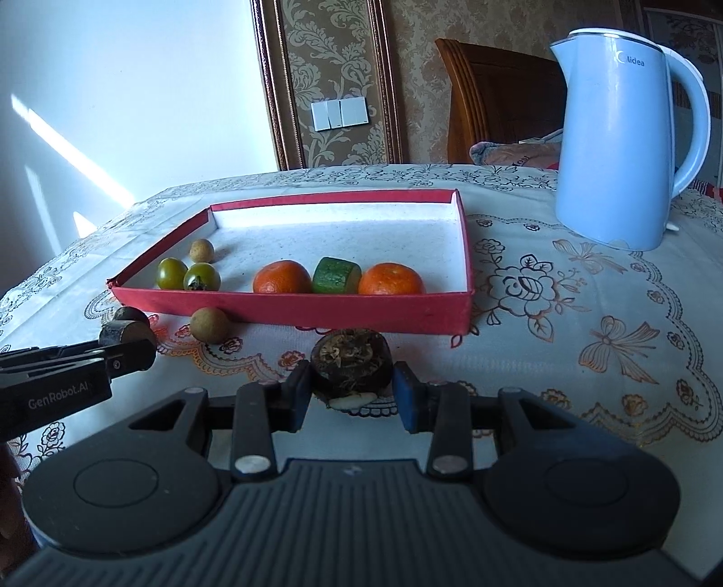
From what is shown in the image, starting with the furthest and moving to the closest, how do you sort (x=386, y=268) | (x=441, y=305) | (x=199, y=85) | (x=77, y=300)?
1. (x=199, y=85)
2. (x=77, y=300)
3. (x=386, y=268)
4. (x=441, y=305)

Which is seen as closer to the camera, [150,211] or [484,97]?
[150,211]

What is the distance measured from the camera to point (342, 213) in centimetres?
37.9

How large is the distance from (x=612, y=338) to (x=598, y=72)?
0.260 metres

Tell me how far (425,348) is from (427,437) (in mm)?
64

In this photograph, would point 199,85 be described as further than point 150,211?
Yes

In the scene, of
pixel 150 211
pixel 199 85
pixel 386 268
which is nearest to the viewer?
pixel 386 268

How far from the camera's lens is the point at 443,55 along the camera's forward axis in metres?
0.978

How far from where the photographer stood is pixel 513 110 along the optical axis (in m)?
1.090

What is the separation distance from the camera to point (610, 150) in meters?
0.242

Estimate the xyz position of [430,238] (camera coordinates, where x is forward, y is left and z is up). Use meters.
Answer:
(0.320, -0.077, 0.046)

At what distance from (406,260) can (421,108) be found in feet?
3.373

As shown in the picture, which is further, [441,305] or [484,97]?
[484,97]

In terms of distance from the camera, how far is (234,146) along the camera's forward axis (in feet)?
3.011

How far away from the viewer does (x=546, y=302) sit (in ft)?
0.720

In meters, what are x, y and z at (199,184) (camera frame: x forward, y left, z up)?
(0.756, 0.377, 0.252)

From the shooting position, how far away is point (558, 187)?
33.3 cm

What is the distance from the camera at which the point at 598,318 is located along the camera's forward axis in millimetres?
193

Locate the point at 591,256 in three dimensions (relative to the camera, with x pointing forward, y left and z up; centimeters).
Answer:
(25.9, -22.7, 2.8)

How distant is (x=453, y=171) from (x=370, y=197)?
258 millimetres

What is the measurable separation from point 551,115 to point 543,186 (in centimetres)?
114.8

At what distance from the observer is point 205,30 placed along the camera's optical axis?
0.707 meters

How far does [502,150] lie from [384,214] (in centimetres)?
85.4
